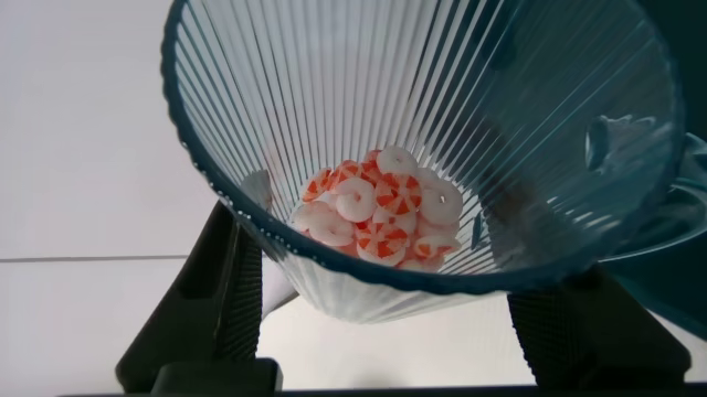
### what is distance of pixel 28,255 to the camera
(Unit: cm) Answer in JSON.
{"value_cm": 28.5}

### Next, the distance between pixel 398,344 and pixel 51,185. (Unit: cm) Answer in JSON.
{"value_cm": 30.5}

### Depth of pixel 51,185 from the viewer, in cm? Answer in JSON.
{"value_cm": 25.0}

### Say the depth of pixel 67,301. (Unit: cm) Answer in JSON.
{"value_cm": 34.2}

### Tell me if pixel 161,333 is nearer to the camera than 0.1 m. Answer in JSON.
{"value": true}

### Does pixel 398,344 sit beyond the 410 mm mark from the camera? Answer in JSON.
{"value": false}

